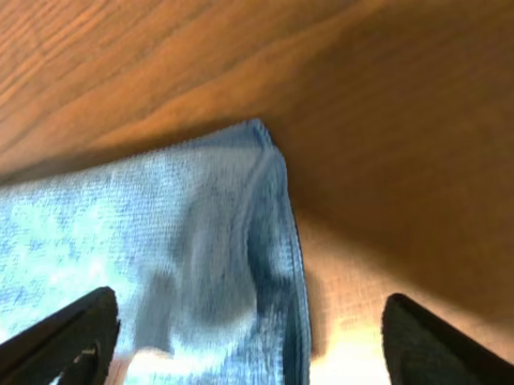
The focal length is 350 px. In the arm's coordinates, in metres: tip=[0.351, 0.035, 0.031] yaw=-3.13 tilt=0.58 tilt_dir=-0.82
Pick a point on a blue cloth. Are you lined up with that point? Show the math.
Blue cloth: pixel (162, 225)
Spot straight below the gripper: (280, 291)
Error right in the picture ~ -0.044 m
Error up in the picture ~ 0.022 m
Picture right, in the arm's axes = (cos(yaw), sin(yaw)) = (cos(-3.13), sin(-3.13)) = (-1.000, -0.012)
Picture up, in the arm's axes = (-sin(yaw), cos(yaw)) = (0.012, -1.000)
Move = error right * picture right + error up * picture up = -0.044 * (-1.000, -0.012) + 0.022 * (0.012, -1.000) = (0.044, -0.021) m
New position = tip + move = (0.351, 0.035) + (0.044, -0.021) = (0.395, 0.014) m
Distance to move = sqrt(0.044**2 + (-0.021)**2) = 0.049 m
Lined up (within 0.02 m)? 0.049 >= 0.02, so no
